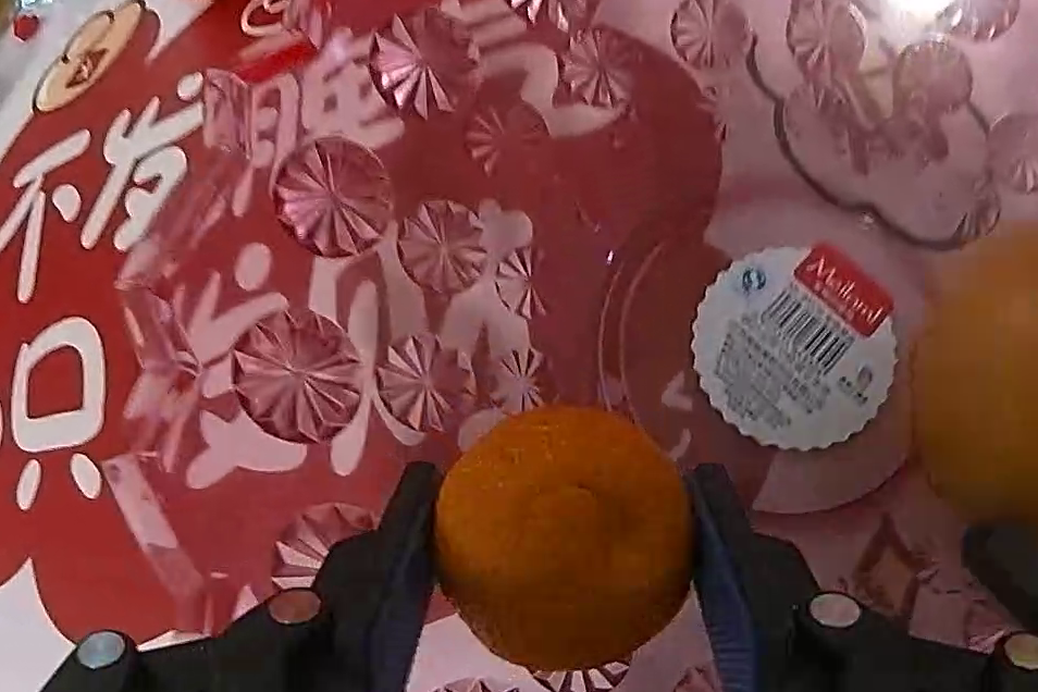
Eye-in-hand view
**Question:** width of the larger orange-brown fruit located at (561, 535)? In inches, please.
**Answer:** Roughly 1.5 inches

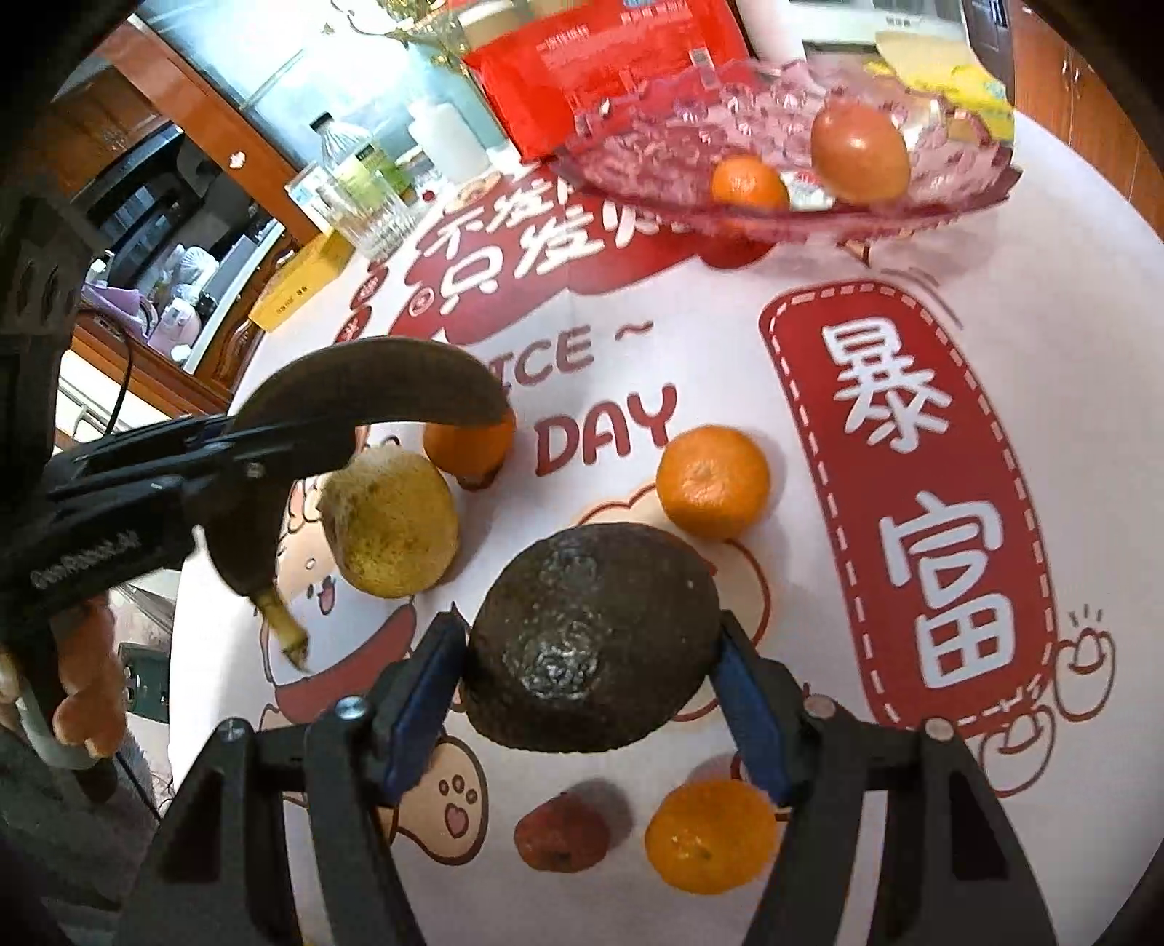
**Question:** width of the small orange located at (713, 477)? In inches, please.
**Answer:** Roughly 1.5 inches

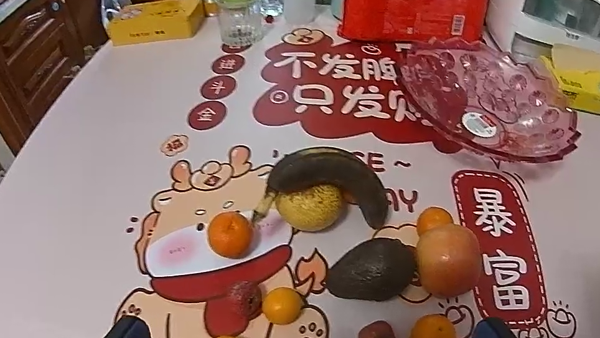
**Question:** width of the dark avocado located at (379, 268)? In inches, please.
**Answer:** Roughly 2.8 inches

